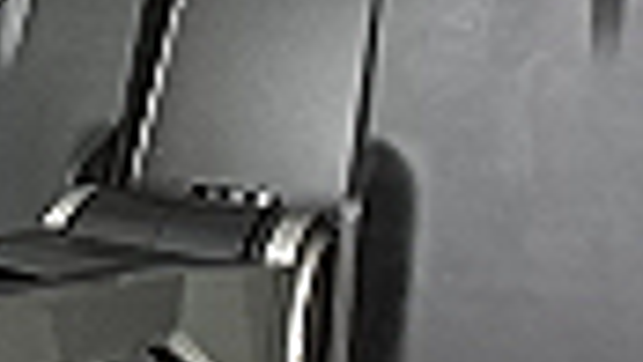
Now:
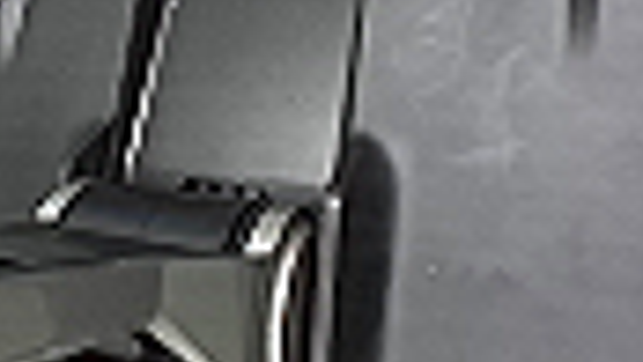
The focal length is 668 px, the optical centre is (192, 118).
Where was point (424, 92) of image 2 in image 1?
[444, 97]
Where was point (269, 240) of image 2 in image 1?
[288, 248]
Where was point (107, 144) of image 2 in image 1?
[114, 149]
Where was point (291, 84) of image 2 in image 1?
[304, 88]
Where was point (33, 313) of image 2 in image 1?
[51, 330]
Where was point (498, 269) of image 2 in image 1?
[522, 280]
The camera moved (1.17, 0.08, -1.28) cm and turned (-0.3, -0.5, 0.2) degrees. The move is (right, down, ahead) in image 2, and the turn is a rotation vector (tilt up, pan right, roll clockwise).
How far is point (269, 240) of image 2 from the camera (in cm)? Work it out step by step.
In image 1: (288, 248)
Lens distortion: small
With the camera's turn undone = (288, 248) rotated by (0.3, 0.5, -0.2) degrees = (294, 244)
Parallax in x = 294 - 269 = 25 px
Pixels from centre = 294 - 192 = 102 px
Depth = (focal length × move right - pixels from centre × move ahead) / parallax = (668 × 1.17 - 102 × (-1.28)) / 25 = (781.56 - (-130.56)) / 25 = 912.12 / 25 = 36.5 cm
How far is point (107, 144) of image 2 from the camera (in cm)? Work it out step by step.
In image 1: (114, 149)
Lens distortion: small
With the camera's turn undone = (114, 149) rotated by (0.3, 0.5, -0.2) degrees = (120, 146)
Parallax in x = 120 - 107 = 13 px
Pixels from centre = 120 - 192 = -72 px
Depth = (focal length × move right - pixels from centre × move ahead) / parallax = (668 × 1.17 - (-72) × (-1.28)) / 13 = (781.56 - 92.16) / 13 = 689.4 / 13 = 53.0 cm
